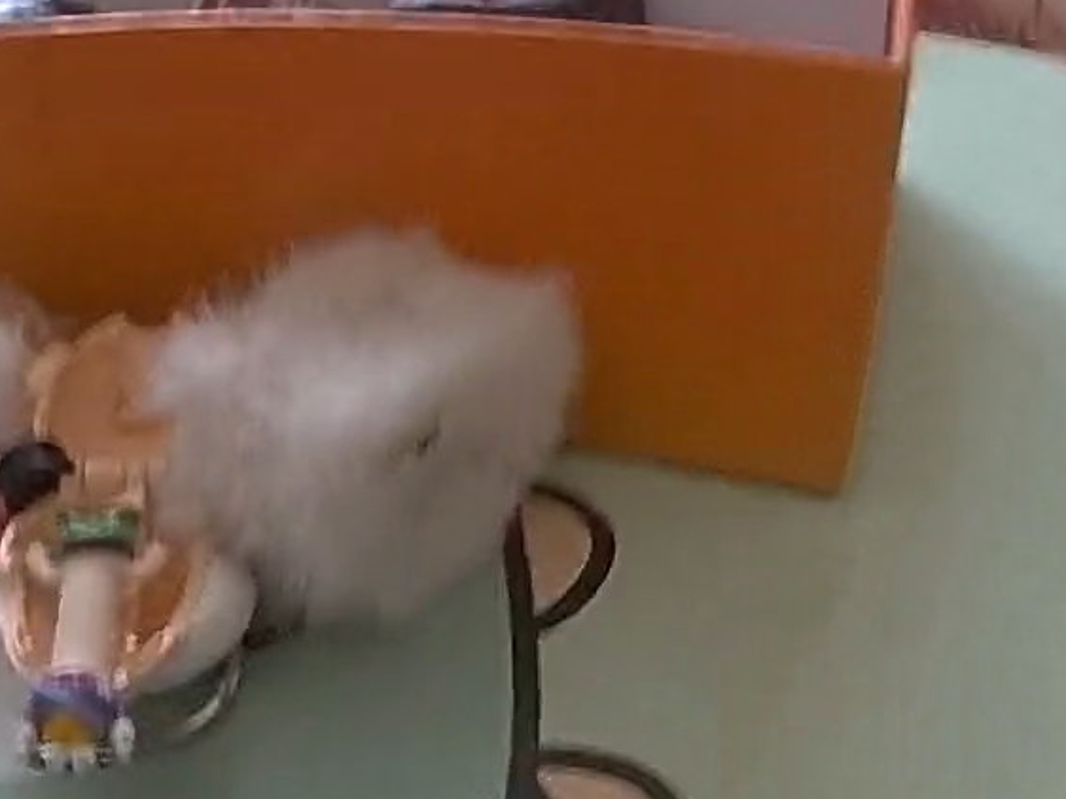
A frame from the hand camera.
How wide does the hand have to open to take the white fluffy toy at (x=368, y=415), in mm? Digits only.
56
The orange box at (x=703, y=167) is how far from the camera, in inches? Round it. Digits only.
5
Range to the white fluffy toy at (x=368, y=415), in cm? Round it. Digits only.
13
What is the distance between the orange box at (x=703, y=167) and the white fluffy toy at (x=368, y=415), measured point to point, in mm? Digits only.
53
